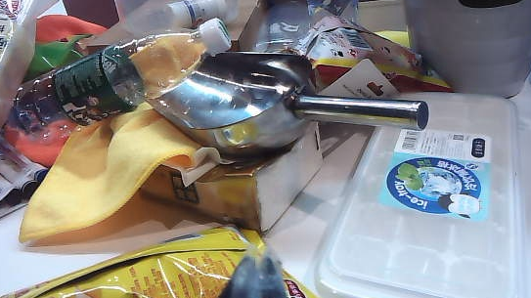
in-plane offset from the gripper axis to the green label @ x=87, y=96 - Left by 19 centimeters, then down by 14 centimeters.
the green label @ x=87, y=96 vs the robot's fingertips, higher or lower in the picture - Higher.
